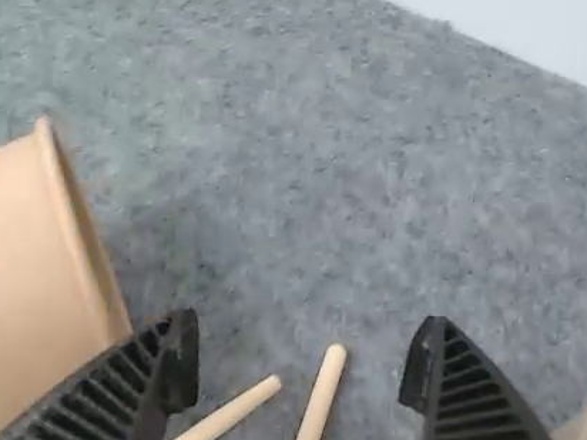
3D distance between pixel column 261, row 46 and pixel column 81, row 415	19.0 cm
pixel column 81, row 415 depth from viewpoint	9.8 cm
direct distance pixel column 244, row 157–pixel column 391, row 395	9.4 cm
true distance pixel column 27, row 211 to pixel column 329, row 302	10.2 cm
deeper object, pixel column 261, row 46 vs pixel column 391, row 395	pixel column 261, row 46
